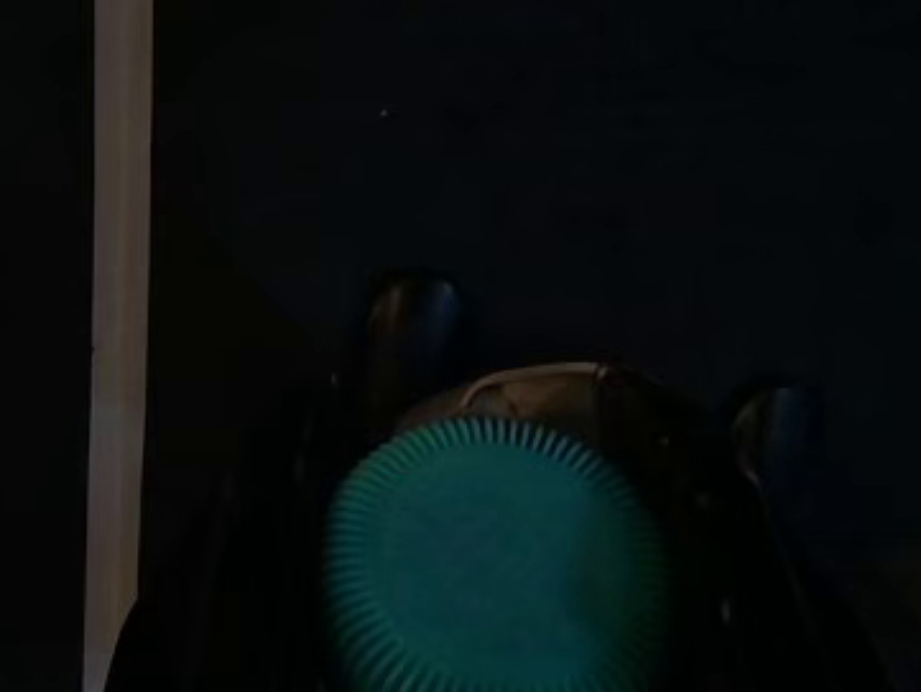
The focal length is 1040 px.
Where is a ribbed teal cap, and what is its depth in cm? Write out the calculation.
Location: (493, 616)
Opposite edges: (325, 616), (672, 616)
Size in the image = 672 - 325 = 347 px
Real size: about 2.7 cm
Distance = focal length * real size / size in the image = 1040 * 2.7 / 347 = 8.1 cm
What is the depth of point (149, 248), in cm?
58.4
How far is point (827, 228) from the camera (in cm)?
63.6
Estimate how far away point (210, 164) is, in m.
0.580
